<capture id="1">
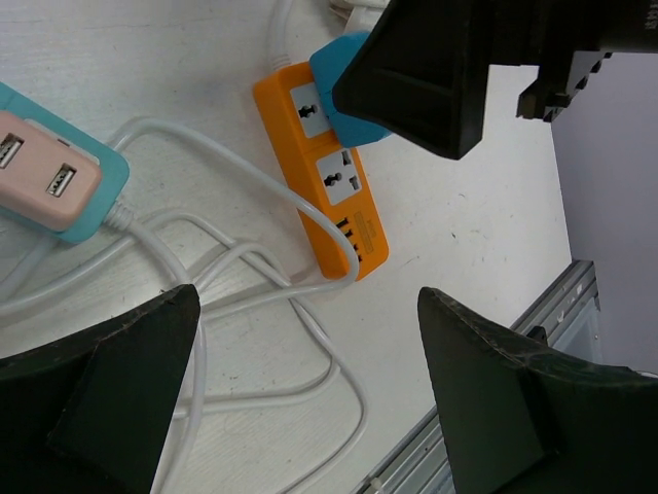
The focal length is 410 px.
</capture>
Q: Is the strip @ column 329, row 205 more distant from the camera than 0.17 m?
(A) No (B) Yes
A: (B)
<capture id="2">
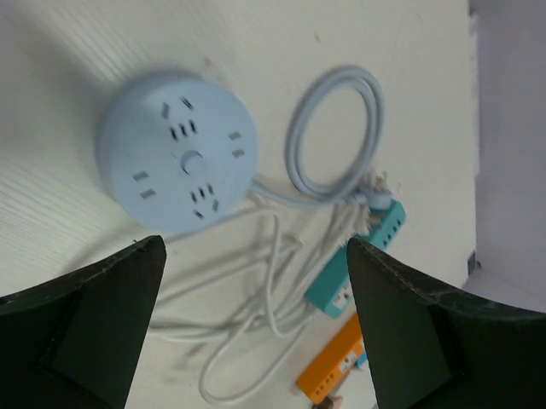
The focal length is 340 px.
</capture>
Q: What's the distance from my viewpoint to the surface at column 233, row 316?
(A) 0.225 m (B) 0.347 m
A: (B)
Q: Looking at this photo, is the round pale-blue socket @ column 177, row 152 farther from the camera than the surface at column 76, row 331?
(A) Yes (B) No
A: (A)
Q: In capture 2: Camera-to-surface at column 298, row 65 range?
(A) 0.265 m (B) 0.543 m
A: (A)
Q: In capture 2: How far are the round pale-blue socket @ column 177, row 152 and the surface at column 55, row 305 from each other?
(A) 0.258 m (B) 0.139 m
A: (B)
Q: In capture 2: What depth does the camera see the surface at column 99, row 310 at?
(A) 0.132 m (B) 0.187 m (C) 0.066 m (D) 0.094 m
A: (D)
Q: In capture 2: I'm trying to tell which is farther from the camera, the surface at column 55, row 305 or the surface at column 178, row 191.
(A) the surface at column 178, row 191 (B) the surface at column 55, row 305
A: (A)
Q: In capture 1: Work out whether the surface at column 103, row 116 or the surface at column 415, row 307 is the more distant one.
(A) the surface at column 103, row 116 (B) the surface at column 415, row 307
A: (B)
